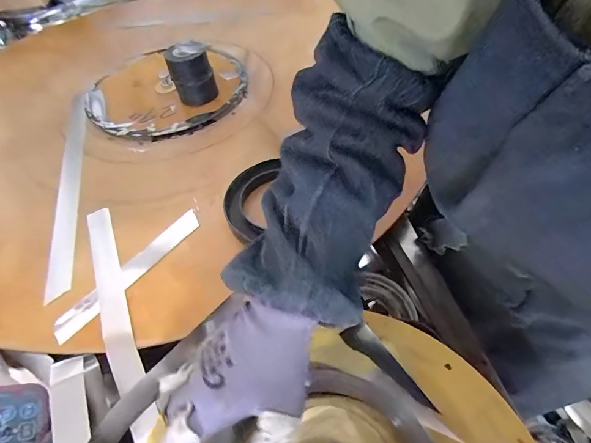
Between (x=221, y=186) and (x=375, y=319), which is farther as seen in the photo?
(x=221, y=186)

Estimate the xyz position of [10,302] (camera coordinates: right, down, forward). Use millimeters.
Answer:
(-317, 90, 394)

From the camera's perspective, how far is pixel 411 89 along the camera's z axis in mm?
255

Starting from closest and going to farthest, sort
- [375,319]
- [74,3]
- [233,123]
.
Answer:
[375,319]
[233,123]
[74,3]

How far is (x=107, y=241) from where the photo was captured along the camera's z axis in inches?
17.26

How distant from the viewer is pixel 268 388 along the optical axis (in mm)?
247

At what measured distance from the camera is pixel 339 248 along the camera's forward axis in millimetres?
276

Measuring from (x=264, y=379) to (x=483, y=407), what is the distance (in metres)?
0.21

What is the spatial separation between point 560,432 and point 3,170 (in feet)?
3.16

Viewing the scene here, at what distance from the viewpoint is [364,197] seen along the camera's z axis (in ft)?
0.89

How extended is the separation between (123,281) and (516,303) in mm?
437

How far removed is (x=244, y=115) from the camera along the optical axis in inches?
23.42

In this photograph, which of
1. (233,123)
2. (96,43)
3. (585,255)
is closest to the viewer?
(585,255)

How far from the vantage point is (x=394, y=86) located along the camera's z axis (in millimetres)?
251

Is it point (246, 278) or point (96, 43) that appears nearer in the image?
point (246, 278)

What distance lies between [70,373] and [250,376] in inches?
9.23

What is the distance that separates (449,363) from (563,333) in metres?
0.13

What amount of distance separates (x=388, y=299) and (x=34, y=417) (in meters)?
0.38

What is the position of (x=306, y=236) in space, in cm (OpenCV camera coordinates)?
(0.7, 1.1, 25.7)

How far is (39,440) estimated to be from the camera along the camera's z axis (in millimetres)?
327

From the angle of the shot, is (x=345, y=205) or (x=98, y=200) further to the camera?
(x=98, y=200)

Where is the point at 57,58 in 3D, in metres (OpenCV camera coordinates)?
(-0.518, -0.356, 0.765)

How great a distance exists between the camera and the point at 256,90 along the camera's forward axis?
0.65 m
